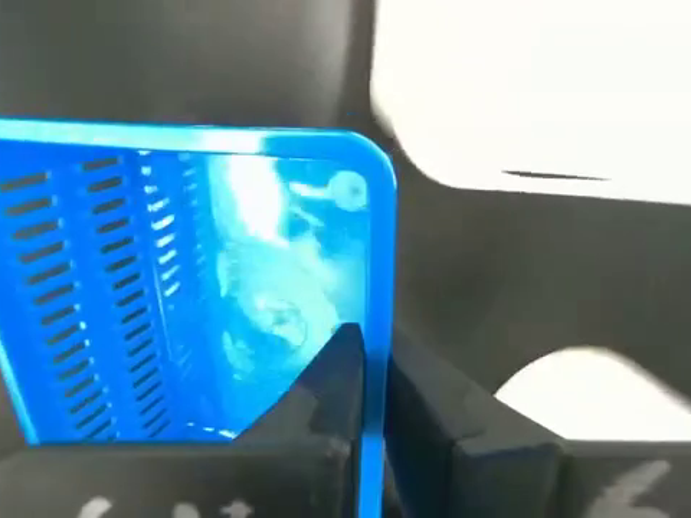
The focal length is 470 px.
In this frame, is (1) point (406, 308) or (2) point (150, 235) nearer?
(2) point (150, 235)

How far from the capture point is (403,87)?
0.796ft

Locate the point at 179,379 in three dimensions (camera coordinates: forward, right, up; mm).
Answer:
(190, -69, -50)

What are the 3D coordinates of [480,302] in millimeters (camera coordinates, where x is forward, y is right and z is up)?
(290, 83, -27)

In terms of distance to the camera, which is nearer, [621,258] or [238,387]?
[238,387]

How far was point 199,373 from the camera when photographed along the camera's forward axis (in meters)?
0.197

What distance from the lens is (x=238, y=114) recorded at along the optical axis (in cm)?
23.6

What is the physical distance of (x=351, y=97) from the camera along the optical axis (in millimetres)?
245

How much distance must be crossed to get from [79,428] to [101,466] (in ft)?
0.452

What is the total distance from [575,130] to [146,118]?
0.210 m

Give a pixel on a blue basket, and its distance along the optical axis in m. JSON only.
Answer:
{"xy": [151, 274], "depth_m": 0.173}

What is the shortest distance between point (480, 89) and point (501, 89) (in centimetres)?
1.1

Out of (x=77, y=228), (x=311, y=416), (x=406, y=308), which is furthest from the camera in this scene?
(x=406, y=308)

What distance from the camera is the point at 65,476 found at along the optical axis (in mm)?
35

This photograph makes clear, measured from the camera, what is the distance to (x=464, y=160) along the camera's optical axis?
0.815 feet

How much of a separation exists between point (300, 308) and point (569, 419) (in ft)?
0.517

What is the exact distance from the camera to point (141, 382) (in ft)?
0.569

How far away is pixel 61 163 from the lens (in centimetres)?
13.5
